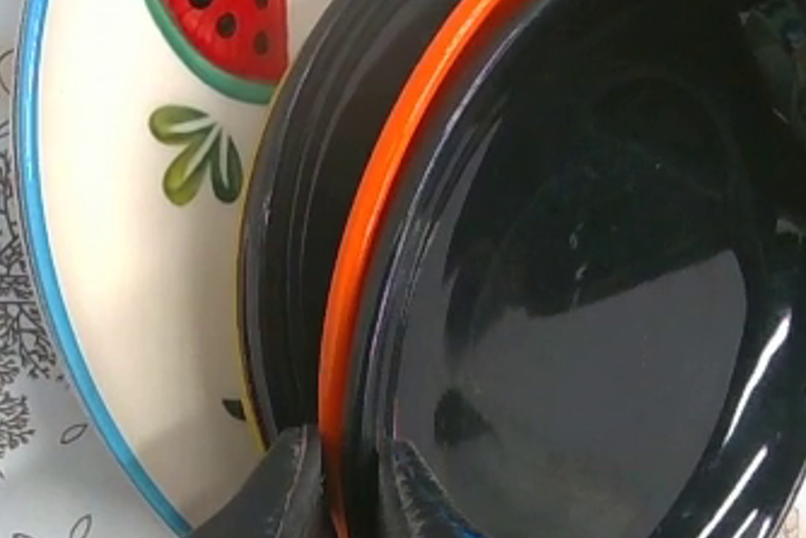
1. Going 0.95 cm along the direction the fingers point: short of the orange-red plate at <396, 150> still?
Yes
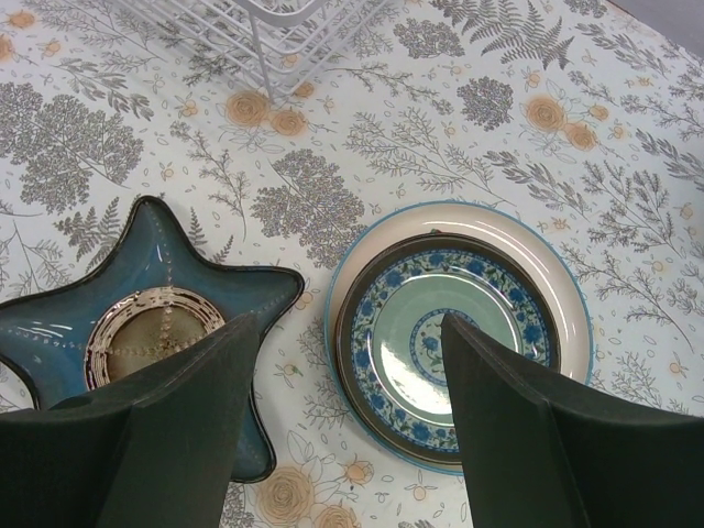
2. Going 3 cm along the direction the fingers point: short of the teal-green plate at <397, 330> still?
Yes
